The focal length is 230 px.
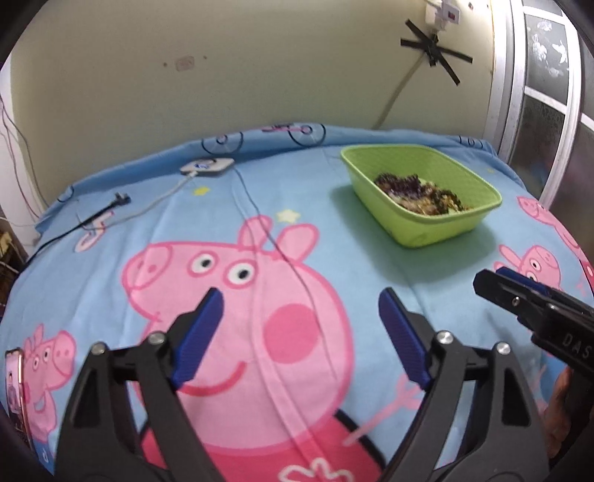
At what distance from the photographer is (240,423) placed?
10.4 centimetres

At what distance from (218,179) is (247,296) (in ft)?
0.751

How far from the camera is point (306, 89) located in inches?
14.05

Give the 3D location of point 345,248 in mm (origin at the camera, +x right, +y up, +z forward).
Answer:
(43, -12, 216)

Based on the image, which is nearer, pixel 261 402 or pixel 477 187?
pixel 261 402

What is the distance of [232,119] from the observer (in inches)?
14.57

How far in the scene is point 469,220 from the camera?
0.188 m

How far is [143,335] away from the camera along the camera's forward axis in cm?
14.7

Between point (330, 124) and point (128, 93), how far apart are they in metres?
0.408

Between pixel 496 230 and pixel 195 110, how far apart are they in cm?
52.1

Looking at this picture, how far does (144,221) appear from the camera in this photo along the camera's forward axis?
0.869 ft

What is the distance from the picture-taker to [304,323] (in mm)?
160

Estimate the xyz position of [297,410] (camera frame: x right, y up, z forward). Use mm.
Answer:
(-1, -109, 112)

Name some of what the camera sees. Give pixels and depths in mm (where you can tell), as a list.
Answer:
- phone (15, 393)
- green basket (442, 226): 179 mm
- beaded jewelry (420, 193): 260 mm

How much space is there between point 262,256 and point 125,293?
150 millimetres

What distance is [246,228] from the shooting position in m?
0.245

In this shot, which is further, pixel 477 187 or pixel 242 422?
pixel 477 187

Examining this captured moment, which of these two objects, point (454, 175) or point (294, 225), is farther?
point (454, 175)
